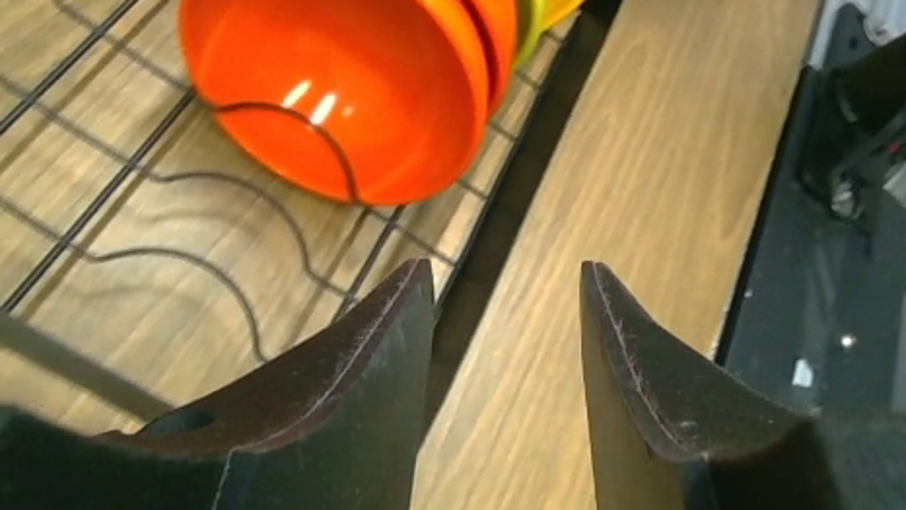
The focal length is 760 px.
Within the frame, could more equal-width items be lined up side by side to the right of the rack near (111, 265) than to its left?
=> Yes
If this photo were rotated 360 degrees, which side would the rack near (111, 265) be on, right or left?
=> Left
